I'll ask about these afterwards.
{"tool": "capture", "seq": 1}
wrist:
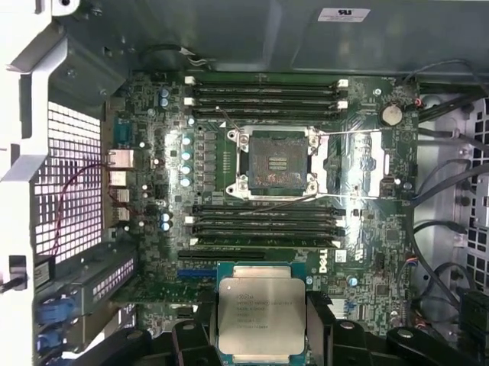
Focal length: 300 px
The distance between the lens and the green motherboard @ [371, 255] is 315 mm.
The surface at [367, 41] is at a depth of 232 mm.
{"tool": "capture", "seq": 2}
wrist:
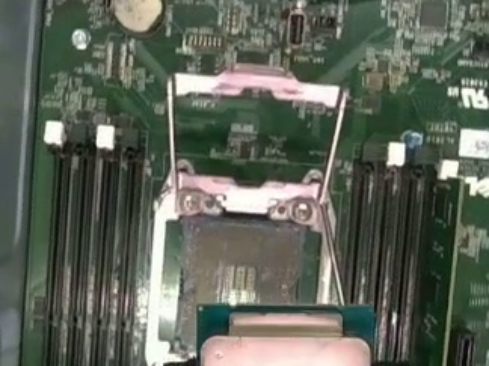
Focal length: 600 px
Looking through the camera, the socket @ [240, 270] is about 253 mm away.
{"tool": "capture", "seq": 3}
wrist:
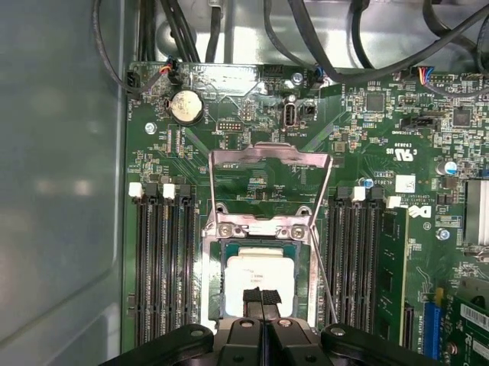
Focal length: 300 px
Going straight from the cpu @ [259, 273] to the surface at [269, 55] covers 149 mm.
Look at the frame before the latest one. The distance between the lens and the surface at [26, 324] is 259 mm.
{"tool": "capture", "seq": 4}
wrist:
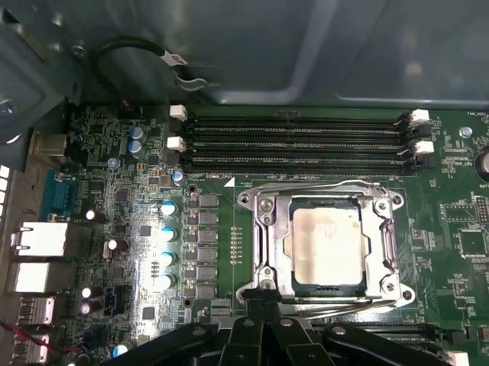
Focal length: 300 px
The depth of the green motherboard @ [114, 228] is 182 mm.
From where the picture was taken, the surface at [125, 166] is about 191 mm away.
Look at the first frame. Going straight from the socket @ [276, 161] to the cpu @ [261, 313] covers 185 mm.
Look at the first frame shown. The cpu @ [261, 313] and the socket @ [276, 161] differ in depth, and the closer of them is the cpu.
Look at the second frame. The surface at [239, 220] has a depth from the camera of 251 mm.
